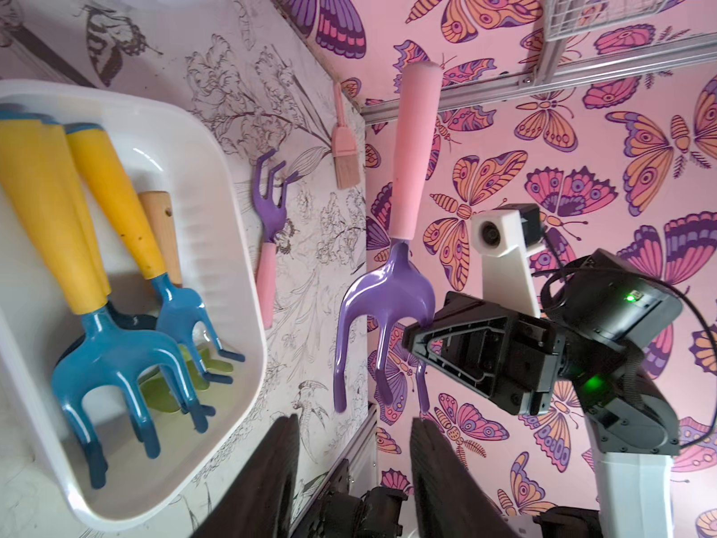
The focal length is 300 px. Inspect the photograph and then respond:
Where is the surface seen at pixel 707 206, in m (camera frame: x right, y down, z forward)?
(0.637, -0.107, 0.552)

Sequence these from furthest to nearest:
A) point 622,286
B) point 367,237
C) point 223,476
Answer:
point 367,237
point 223,476
point 622,286

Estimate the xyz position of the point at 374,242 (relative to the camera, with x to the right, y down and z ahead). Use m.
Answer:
(0.040, -0.066, 0.789)

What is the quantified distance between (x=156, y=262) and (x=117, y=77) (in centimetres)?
14.0

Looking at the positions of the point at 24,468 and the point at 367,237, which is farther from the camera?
the point at 367,237

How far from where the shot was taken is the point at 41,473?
19.4 centimetres

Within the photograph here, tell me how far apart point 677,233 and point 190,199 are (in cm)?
80.9

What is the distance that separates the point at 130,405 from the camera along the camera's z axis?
21.5 cm

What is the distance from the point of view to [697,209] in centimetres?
55.7

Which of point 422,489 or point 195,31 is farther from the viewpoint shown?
point 195,31

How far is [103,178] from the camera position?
201 millimetres

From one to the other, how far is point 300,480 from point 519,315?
16.90 inches

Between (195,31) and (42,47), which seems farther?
(195,31)

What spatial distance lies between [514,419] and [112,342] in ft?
2.506

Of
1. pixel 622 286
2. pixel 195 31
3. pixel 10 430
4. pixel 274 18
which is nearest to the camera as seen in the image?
pixel 10 430

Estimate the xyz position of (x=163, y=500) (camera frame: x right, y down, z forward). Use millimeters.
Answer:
(-129, 144, 201)

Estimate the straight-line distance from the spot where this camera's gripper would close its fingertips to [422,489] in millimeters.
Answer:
23

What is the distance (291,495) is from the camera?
9.3cm

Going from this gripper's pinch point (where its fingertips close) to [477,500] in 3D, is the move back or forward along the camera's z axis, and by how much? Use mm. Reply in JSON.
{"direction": "back", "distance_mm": 32}

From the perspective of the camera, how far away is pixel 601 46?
53.3 centimetres

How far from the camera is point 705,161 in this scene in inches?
21.62

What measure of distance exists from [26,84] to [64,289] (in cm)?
10.0

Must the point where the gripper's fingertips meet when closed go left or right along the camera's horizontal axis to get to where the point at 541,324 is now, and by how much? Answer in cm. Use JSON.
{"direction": "right", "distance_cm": 13.0}

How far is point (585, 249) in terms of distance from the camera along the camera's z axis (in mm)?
623

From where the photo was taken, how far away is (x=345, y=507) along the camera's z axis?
1.709 ft

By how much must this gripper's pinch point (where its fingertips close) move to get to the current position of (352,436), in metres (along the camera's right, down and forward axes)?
(-0.015, 0.293, 0.567)

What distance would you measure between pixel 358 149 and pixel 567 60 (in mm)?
432
